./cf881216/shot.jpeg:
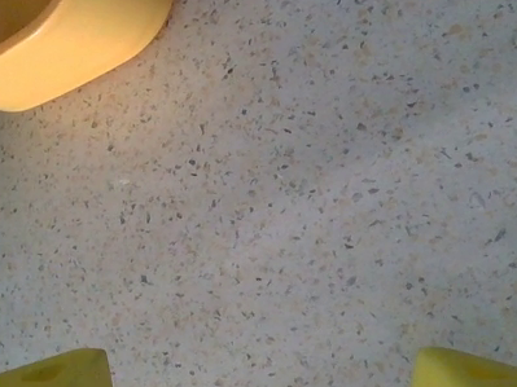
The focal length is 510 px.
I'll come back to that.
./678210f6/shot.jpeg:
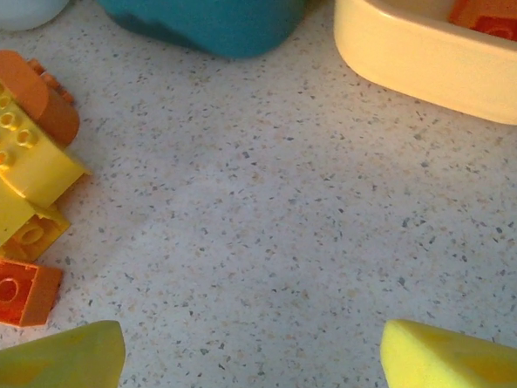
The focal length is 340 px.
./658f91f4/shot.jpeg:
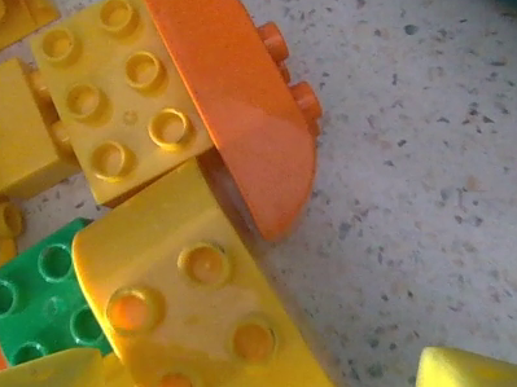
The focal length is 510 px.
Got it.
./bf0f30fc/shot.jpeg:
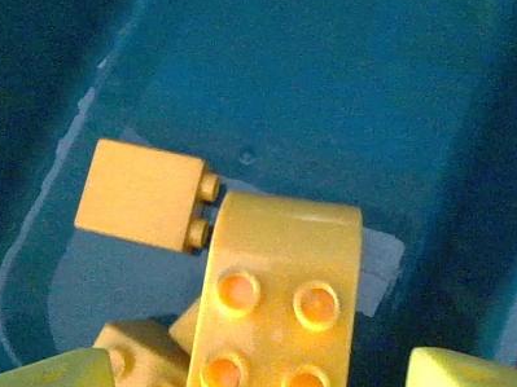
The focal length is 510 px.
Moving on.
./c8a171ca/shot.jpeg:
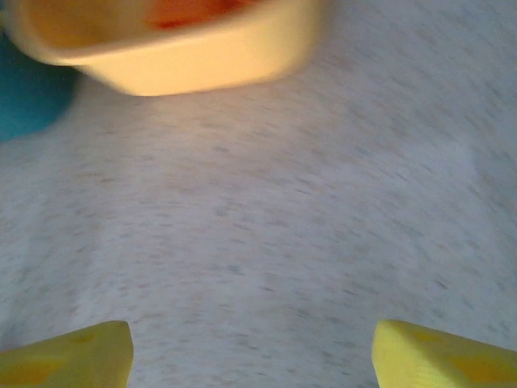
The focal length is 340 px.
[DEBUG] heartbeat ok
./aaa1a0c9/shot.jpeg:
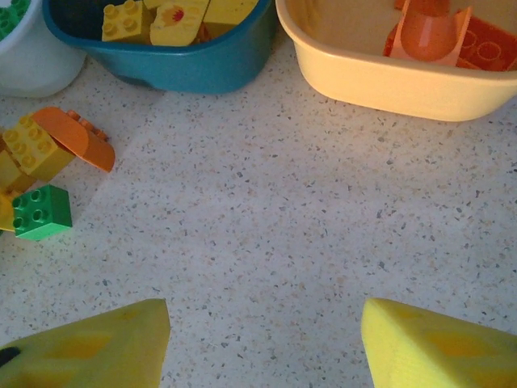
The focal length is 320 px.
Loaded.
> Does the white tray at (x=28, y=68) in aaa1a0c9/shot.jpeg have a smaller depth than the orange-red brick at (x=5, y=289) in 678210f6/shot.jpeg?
no
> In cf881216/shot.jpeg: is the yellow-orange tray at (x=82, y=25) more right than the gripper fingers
no
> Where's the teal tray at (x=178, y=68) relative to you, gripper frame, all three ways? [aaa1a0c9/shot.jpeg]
left: 54 mm, then up: 57 mm, then forward: 148 mm
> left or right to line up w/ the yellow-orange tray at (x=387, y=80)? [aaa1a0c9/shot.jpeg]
right
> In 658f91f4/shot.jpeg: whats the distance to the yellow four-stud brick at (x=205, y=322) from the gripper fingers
~14 mm
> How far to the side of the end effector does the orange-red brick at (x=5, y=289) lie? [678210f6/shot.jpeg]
left: 130 mm
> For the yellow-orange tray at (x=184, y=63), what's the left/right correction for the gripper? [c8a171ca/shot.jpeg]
left: 31 mm
